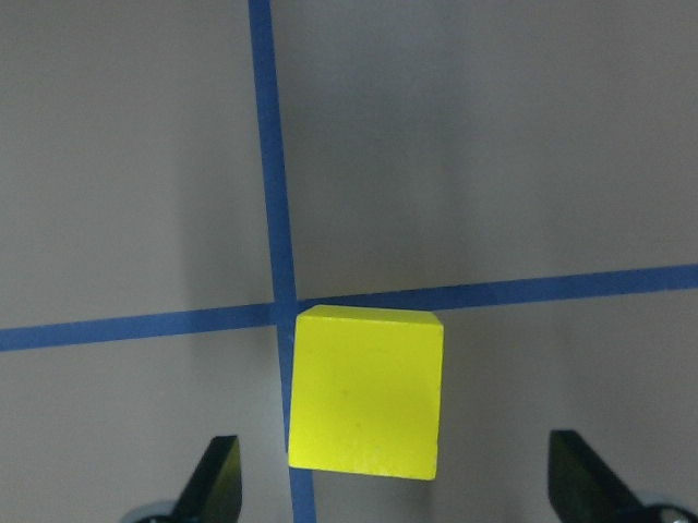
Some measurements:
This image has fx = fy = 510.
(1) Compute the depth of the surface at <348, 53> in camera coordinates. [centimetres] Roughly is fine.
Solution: approx. 22 centimetres
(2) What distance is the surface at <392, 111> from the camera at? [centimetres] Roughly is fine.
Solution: approx. 22 centimetres
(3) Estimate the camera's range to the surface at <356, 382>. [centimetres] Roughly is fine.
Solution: approx. 17 centimetres
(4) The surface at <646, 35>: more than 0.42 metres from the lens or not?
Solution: no
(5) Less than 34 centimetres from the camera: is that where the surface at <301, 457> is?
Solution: yes
